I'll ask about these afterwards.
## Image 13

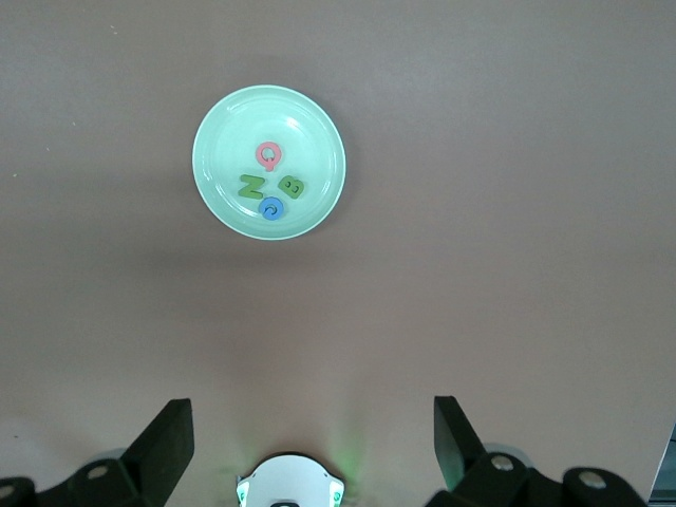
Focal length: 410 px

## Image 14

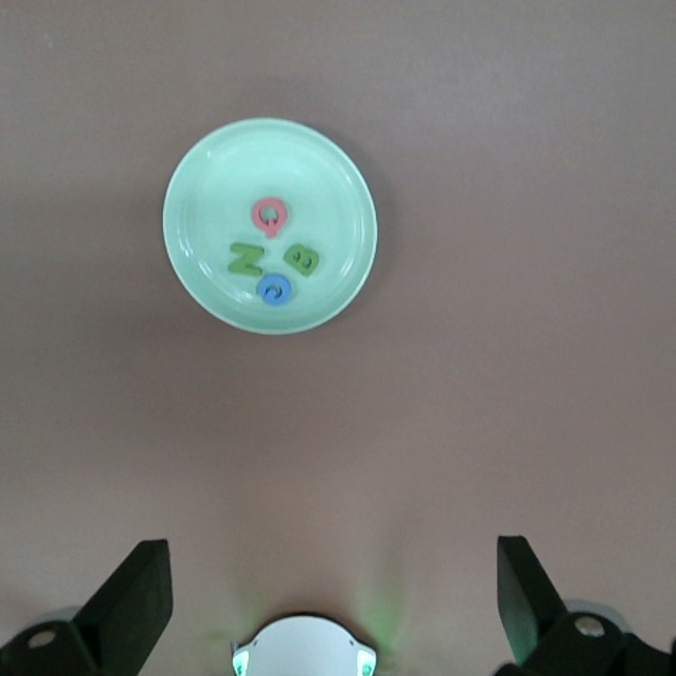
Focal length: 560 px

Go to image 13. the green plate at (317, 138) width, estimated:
197 mm
